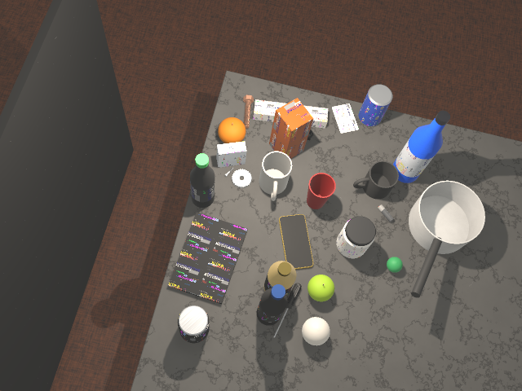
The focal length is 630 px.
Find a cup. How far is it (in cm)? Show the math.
Location: (320, 188)
Edges: (307, 203), (330, 175)
Span in the image = sqrt((330 - 307)**2 + (203 - 175)**2) = 36 px
Physical span ~ 9.4 cm
Depth = focal length * physical span / span in the image = 630 * 9.4 / 36 = 164.5 cm
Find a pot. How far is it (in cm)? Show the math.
Location: (445, 221)
Edges: (410, 213), (452, 252)
Span in the image = sqrt((452 - 410)**2 + (252 - 213)**2) = 57 px
Physical span ~ 14.2 cm
Depth = focal length * physical span / span in the image = 630 * 14.2 / 57 = 156.9 cm
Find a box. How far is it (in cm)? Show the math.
Location: (290, 129)
Edges: (273, 121), (309, 133)
Span in the image = sqrt((309 - 273)**2 + (133 - 121)**2) = 38 px
Physical span ~ 9.5 cm
Depth = focal length * physical span / span in the image = 630 * 9.5 / 38 = 157.5 cm
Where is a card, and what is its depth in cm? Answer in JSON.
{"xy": [345, 118], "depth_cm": 175.6}
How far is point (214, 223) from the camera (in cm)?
159.5
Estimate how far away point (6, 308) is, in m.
1.54
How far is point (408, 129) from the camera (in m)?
1.76
